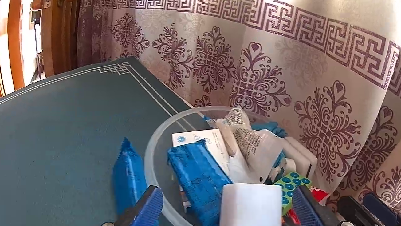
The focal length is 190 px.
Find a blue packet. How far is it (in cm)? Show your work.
Position in the image: (197, 180)
Endpoints: (185, 195), (229, 179)
Span in the image = sqrt((229 - 185)**2 + (195 - 179)**2) = 47 px
True span ~ 4.3 cm
Distance from the camera = focal length * true span / span in the image = 190 * 4.3 / 47 = 17.4 cm
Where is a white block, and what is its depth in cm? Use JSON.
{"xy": [250, 216], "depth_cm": 13.1}
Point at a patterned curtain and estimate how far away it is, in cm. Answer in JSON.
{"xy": [289, 58], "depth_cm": 25.2}
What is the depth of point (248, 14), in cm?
27.7
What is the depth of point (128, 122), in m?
0.266
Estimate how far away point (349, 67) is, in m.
0.165
